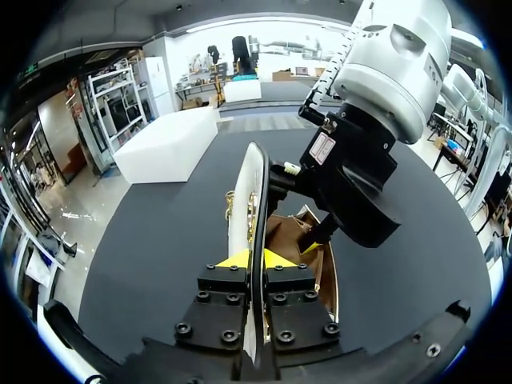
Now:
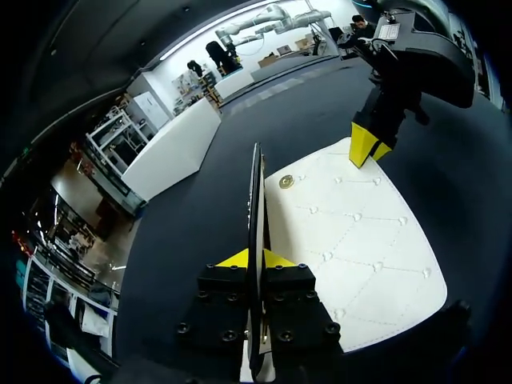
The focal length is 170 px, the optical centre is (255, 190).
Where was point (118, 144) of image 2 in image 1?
[112, 97]
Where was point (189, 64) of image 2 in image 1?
[209, 47]
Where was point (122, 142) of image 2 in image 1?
[118, 97]
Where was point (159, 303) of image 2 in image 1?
[135, 287]
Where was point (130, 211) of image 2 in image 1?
[100, 167]
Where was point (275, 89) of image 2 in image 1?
[276, 121]
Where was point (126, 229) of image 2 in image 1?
[90, 183]
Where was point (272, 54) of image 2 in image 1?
[289, 70]
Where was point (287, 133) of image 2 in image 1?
hidden
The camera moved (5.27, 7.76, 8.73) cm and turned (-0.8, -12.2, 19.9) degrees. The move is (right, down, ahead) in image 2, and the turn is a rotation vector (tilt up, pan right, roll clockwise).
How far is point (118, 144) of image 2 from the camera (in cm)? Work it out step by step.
In image 1: (112, 97)
Lens distortion: too large to triangulate
Depth: about 255.1 cm
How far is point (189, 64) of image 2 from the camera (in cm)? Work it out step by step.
In image 1: (209, 47)
Lens distortion: too large to triangulate
Depth: about 379.7 cm
